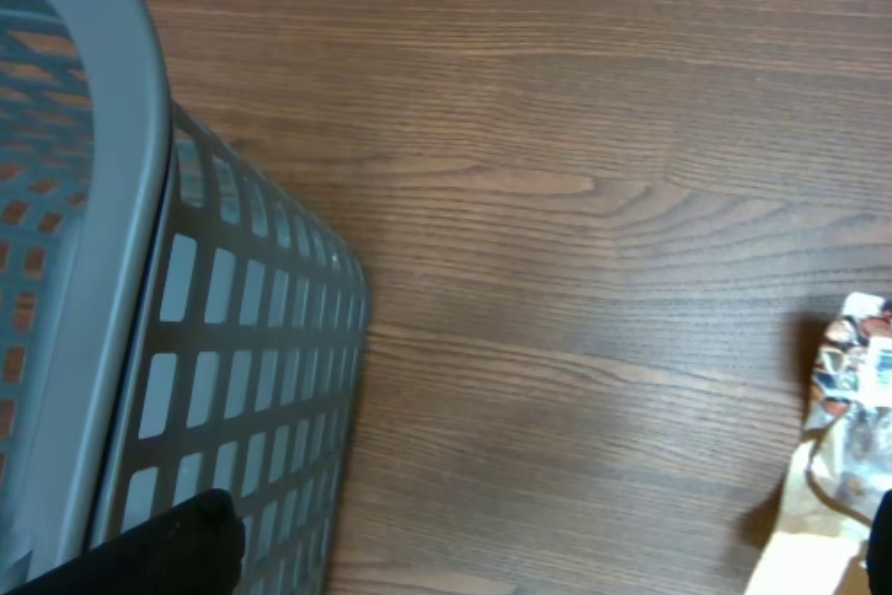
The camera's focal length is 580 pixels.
**Question:** Do you know how far the fingertips are from the grey basket seen at (162, 301), in cm? Leave out the unit.
**Answer:** 13.3

